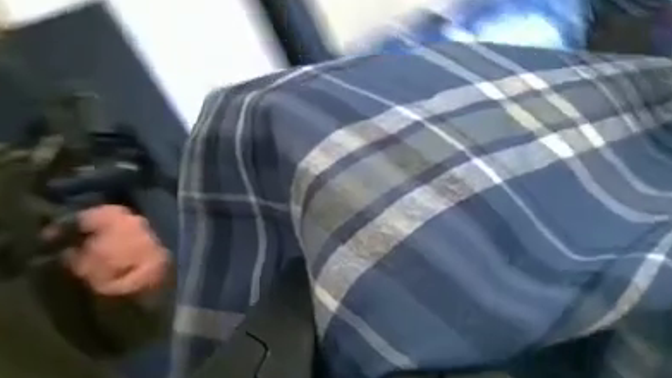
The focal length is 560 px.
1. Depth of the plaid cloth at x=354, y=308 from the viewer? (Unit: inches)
3.1 in
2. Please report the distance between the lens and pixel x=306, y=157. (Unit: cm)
9.1 cm
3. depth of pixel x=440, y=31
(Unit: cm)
309.7 cm
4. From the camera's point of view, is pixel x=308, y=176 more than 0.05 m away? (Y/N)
Y
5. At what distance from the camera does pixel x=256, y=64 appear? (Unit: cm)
319.8 cm
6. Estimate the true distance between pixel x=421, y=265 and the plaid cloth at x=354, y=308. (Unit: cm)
1.2 cm
